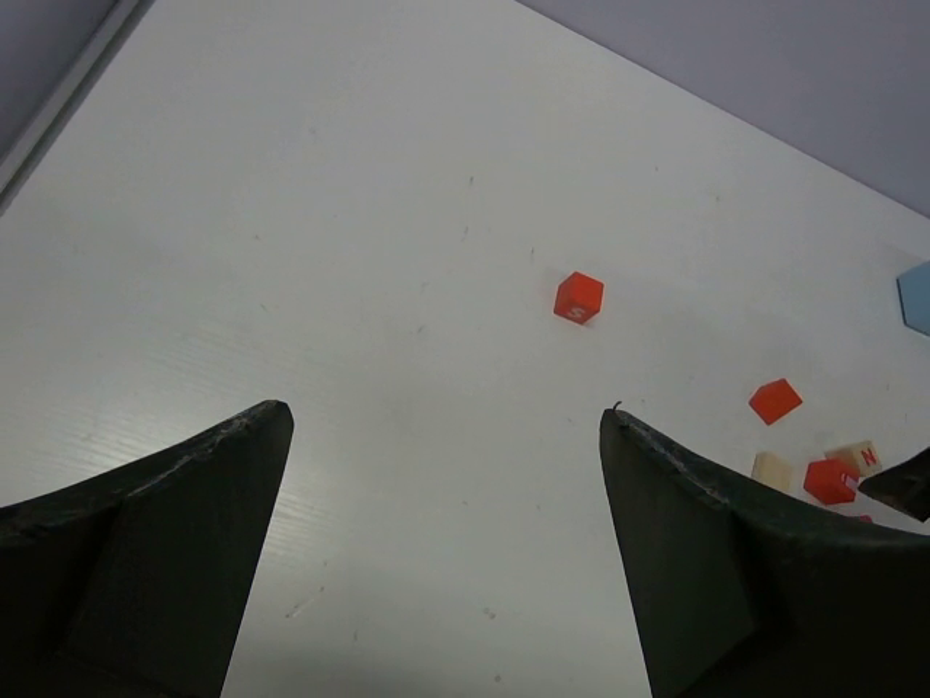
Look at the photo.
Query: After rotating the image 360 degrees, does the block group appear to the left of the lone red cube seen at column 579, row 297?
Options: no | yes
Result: no
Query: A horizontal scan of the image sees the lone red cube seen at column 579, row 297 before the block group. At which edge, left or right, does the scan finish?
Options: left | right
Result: right
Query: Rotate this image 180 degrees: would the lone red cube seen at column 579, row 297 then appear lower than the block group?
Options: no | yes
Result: yes
